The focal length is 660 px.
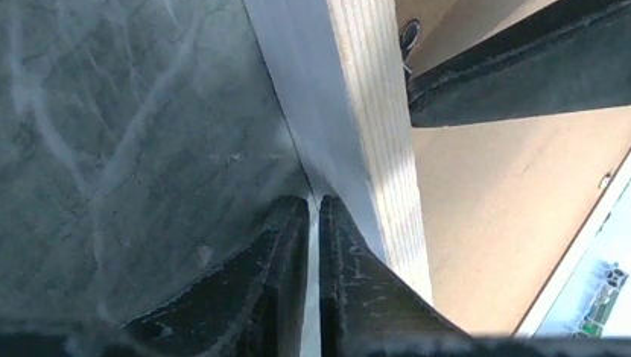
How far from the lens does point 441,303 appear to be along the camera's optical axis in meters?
0.26

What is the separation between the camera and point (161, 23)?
9.7cm

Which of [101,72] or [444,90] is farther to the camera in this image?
[444,90]

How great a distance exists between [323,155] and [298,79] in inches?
0.89

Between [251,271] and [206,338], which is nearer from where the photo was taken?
[206,338]

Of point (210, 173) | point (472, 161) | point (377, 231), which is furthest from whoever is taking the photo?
point (472, 161)

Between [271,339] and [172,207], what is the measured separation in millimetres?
40

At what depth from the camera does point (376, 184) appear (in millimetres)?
133

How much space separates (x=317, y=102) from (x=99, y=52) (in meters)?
0.04

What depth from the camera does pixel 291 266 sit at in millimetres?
120

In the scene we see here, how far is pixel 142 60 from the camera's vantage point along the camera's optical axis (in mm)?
97

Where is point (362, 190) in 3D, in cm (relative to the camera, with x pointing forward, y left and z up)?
(13.5, -1.0, -0.2)

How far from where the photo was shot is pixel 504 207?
269 mm

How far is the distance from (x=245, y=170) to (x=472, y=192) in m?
0.12

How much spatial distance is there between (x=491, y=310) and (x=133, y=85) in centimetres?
27.8

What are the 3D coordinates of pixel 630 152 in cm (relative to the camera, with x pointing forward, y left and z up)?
(47.6, -23.3, 1.9)

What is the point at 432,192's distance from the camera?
7.78 inches

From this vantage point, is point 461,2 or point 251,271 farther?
point 461,2

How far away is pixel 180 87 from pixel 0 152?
0.03 m

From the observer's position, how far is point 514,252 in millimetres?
321

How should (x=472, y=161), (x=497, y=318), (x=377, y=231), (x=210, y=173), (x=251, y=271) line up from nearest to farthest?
(x=251, y=271) < (x=210, y=173) < (x=377, y=231) < (x=472, y=161) < (x=497, y=318)

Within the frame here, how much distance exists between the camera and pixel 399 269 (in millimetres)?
164

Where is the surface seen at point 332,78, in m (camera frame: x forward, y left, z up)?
(0.109, -0.003, 0.017)
